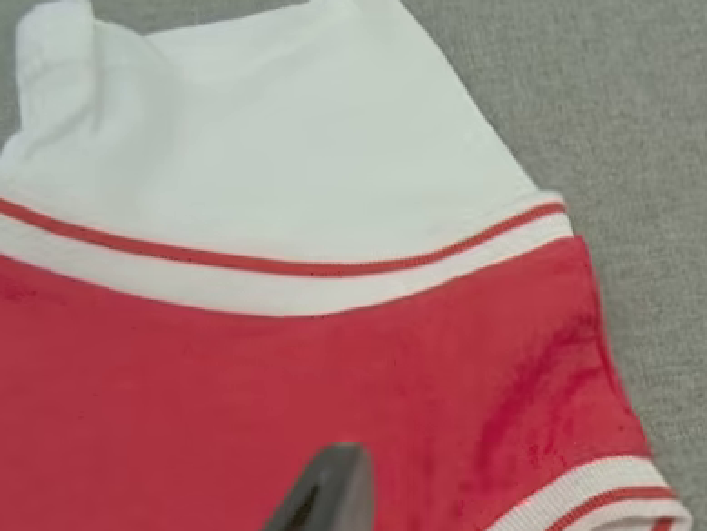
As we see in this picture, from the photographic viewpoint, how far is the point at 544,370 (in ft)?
0.66

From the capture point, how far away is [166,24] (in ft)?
1.04

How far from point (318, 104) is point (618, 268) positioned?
9.9 centimetres

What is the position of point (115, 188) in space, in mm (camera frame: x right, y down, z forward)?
(-61, -19, 254)

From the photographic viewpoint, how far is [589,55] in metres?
0.27

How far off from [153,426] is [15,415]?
0.04 metres

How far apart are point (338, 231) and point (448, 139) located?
42mm

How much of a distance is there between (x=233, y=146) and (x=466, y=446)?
11.4 centimetres

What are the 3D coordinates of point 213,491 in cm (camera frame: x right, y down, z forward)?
(-3.2, 5.3, 21.0)

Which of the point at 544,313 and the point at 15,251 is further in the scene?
the point at 15,251

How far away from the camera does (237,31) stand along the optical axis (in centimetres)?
29.4

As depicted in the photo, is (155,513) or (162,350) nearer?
(155,513)

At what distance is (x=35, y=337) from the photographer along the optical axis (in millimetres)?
244

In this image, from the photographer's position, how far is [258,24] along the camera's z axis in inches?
11.64

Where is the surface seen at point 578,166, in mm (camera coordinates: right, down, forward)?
(63, -28, 248)

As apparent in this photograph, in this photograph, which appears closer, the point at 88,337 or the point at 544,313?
the point at 544,313

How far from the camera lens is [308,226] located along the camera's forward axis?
24.4cm

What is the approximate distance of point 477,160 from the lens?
247mm

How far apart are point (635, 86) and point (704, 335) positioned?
8.7 centimetres

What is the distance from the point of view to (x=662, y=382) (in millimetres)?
205

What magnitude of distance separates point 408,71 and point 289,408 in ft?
0.36
